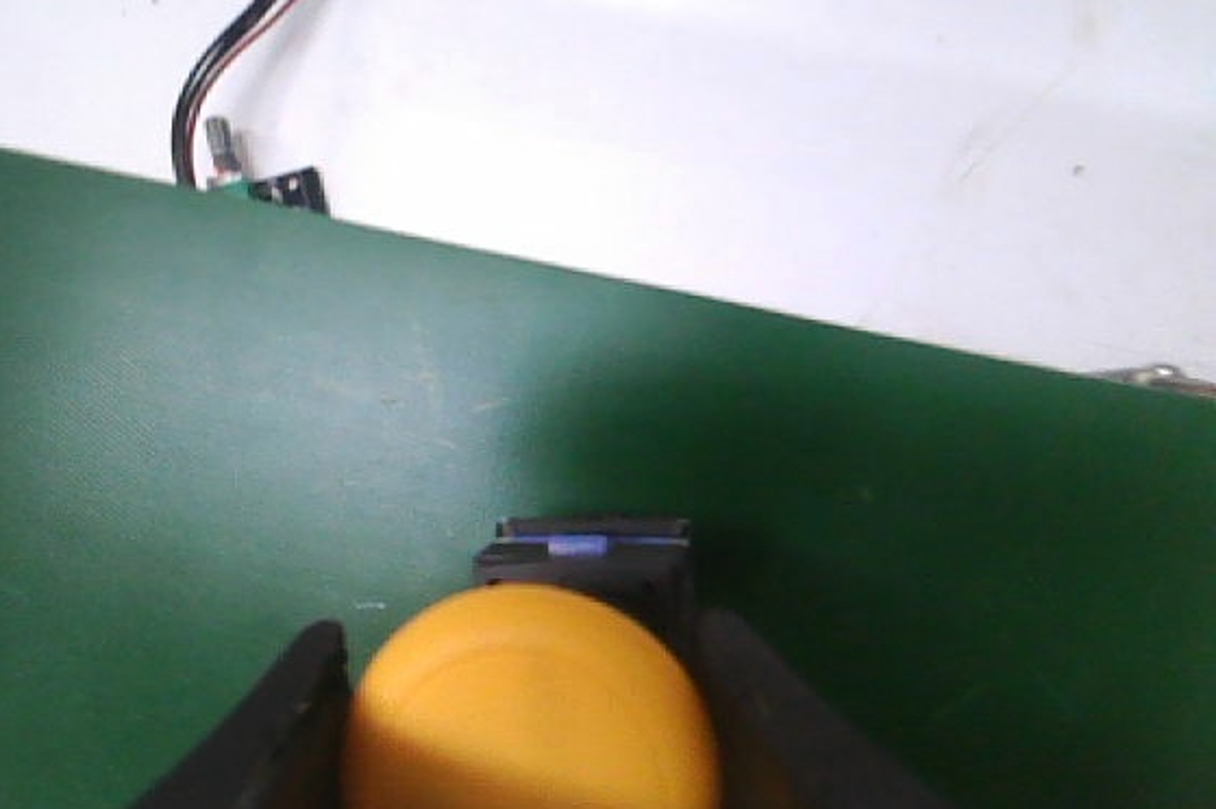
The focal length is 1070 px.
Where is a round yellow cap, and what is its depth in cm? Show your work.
Pixel: (531, 773)
Edge pixels: (346, 769), (718, 769)
Size in the image = 718 - 346 = 372 px
Physical size ≈ 3.4 cm
Depth = focal length * physical size / size in the image = 1070 * 3.4 / 372 = 9.8 cm
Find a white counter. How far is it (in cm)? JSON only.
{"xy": [803, 88], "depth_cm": 26.1}
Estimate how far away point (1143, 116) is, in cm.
25.4
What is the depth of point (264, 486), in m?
0.20
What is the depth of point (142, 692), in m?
0.20
